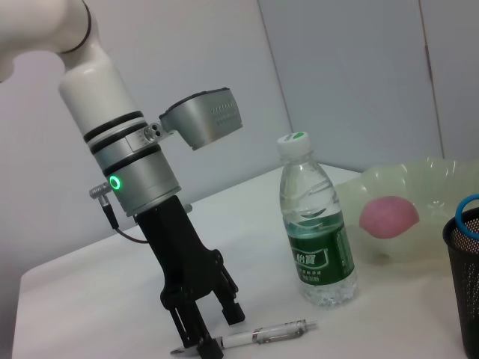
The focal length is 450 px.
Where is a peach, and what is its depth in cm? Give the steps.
Pixel: (387, 216)
Edges: (360, 226), (415, 208)
Apparent size = sqrt((415 - 360)^2 + (226 - 208)^2) = 58 px
True size: about 6.4 cm
Depth = focal length * true size / apparent size = 450 * 6.4 / 58 = 49.7 cm
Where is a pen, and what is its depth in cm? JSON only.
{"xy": [266, 336], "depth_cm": 44.2}
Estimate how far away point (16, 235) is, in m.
0.82
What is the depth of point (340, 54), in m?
0.75
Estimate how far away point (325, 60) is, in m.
0.79
